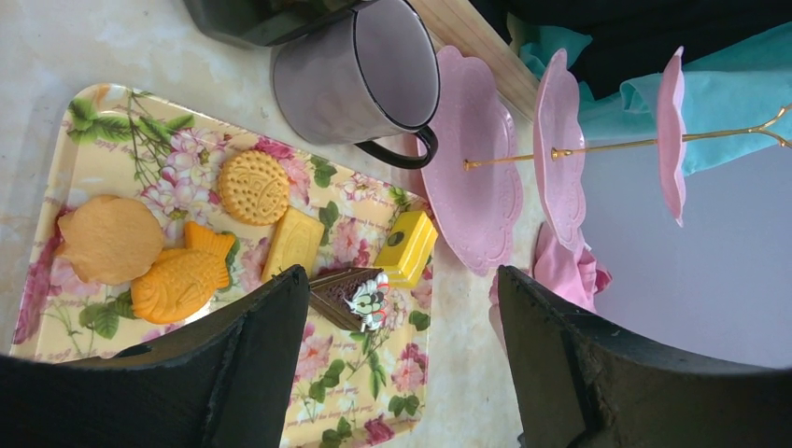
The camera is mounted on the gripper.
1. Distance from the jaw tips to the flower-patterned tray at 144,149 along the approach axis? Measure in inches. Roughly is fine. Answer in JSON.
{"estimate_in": 3}
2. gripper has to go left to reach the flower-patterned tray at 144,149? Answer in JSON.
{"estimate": true}
